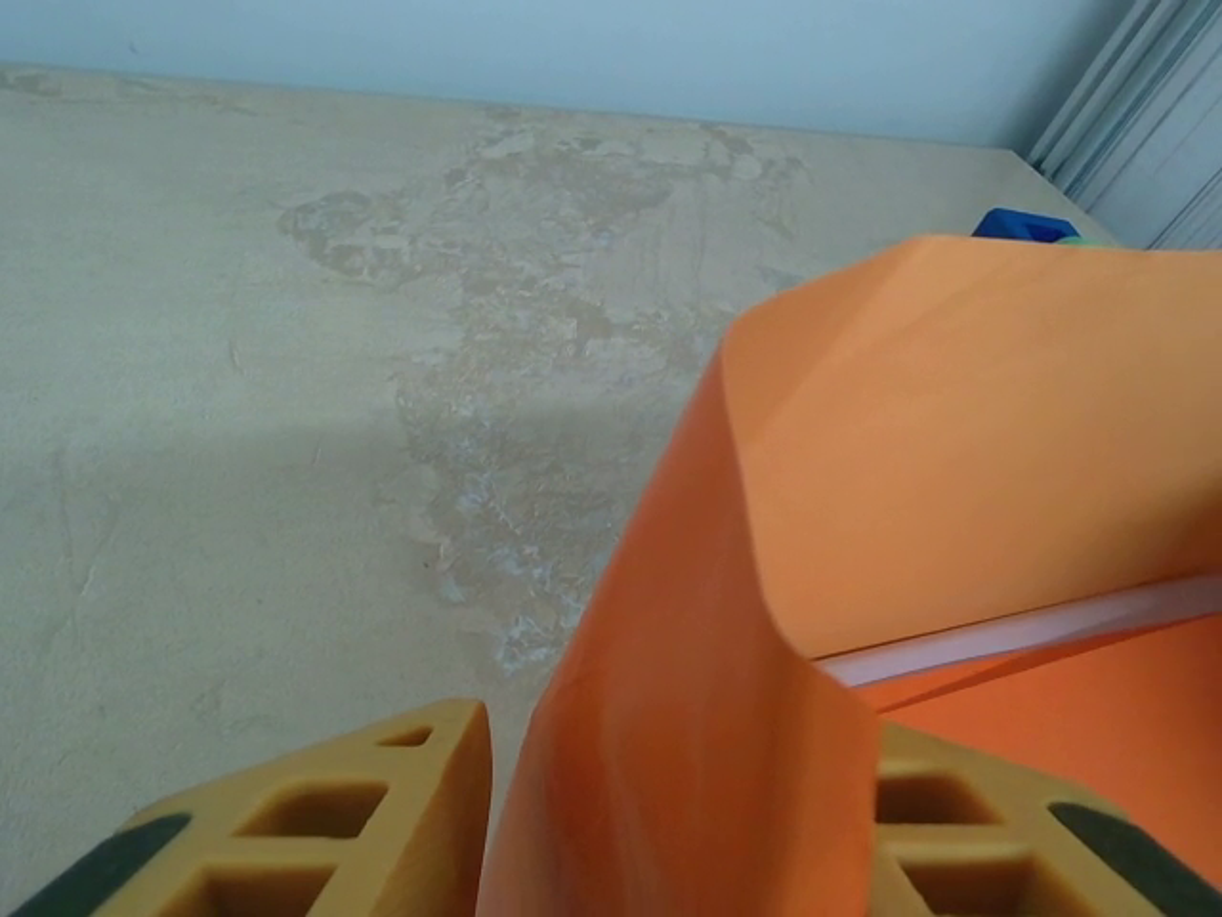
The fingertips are 151 mm off the table.
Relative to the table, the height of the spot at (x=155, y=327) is 0 mm.
